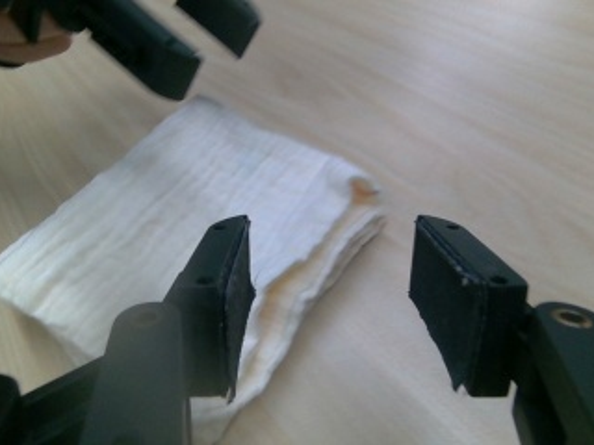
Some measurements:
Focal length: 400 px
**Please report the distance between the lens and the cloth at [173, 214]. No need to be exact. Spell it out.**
one hundred ninety-two millimetres

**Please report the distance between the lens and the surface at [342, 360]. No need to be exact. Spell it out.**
one hundred fifty-eight millimetres

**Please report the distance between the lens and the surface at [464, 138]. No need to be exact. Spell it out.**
two hundred twenty millimetres

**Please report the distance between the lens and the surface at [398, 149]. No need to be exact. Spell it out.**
two hundred twenty-three millimetres

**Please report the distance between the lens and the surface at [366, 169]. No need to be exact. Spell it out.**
two hundred seventeen millimetres

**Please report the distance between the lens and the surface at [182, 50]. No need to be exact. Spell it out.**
one hundred forty-three millimetres

